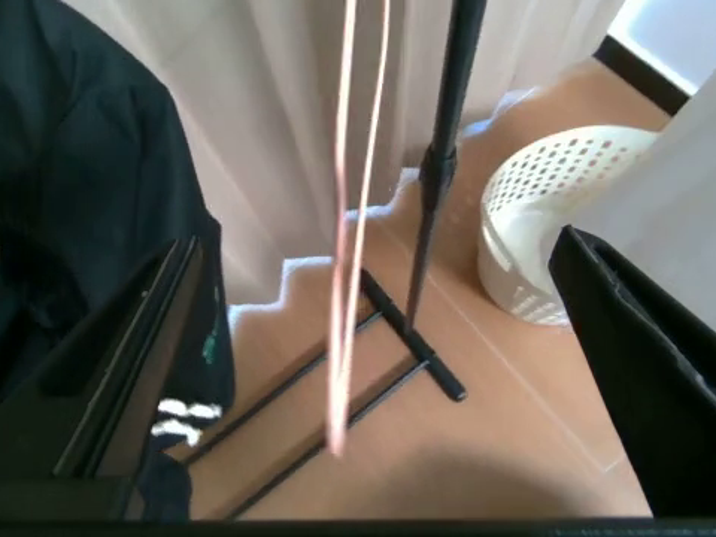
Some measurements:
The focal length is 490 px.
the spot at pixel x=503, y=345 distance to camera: 1196 mm.
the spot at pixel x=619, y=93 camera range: 1394 mm.
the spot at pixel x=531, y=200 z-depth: 1172 mm.
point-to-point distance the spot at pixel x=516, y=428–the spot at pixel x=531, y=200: 531 mm.
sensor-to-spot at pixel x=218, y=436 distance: 1140 mm.
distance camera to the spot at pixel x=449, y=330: 1221 mm.
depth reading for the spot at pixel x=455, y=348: 1202 mm.
